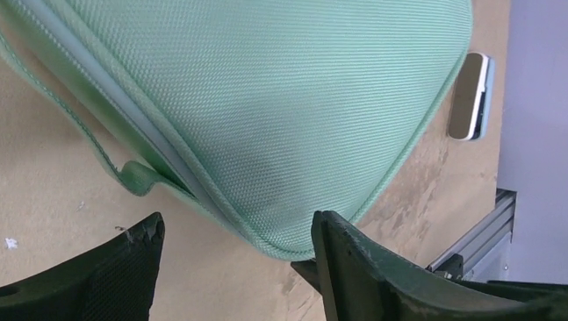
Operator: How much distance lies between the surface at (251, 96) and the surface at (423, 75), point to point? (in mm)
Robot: Around 101 millimetres, point to point.
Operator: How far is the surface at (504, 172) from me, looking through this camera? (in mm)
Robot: 670 millimetres.
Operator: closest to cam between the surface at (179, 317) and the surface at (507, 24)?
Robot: It looks like the surface at (179, 317) is nearer.
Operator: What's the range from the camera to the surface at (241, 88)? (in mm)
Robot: Estimated at 123 millimetres.
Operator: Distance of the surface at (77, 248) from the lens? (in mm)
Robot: 210 millimetres or so.
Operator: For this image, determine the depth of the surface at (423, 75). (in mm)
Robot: Roughly 186 millimetres.
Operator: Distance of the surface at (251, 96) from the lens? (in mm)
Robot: Somewhere near 126 millimetres.
